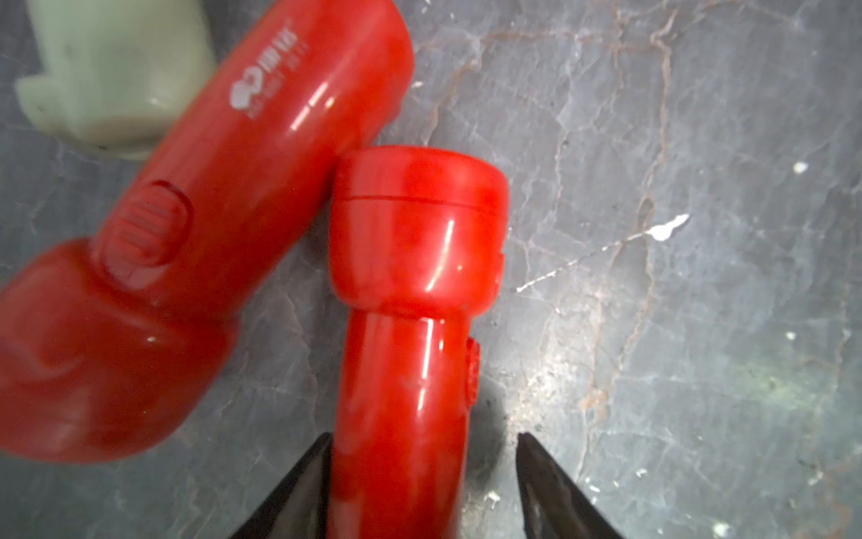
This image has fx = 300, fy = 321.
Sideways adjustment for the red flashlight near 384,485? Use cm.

1.0 cm to the left.

